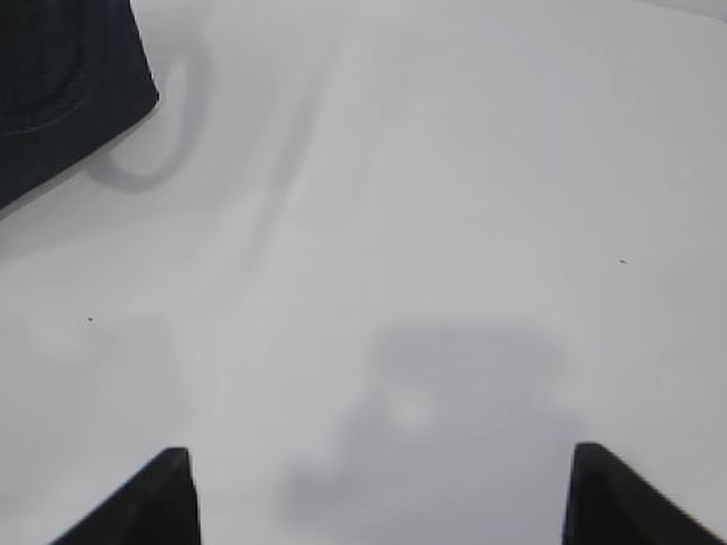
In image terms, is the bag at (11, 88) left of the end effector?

yes

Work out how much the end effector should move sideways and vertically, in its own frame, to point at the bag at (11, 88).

You'd move 162 mm left and 35 mm up.

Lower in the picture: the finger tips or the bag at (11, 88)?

In the picture, the finger tips appear lower than the bag at (11, 88).

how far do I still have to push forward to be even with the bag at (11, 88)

I'd say 266 mm.

